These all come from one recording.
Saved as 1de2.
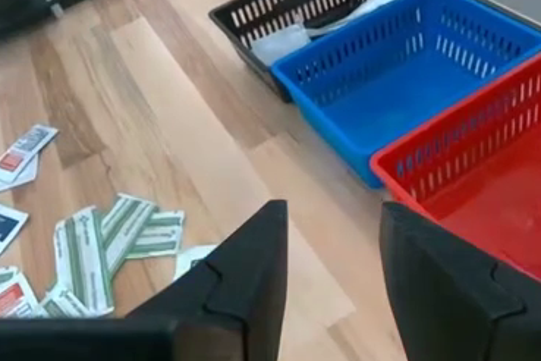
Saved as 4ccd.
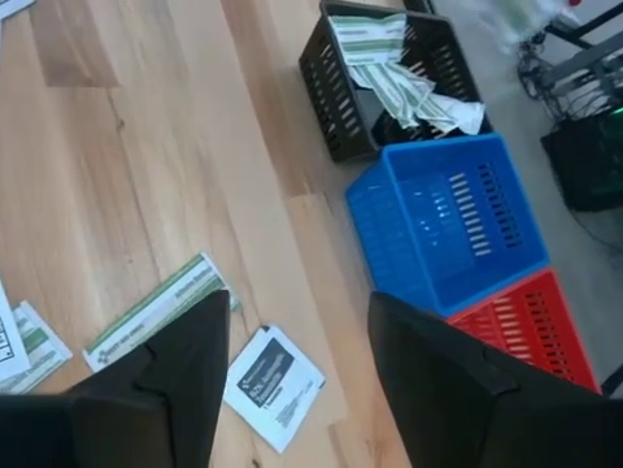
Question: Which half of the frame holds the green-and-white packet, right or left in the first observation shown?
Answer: left

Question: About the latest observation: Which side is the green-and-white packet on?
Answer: left

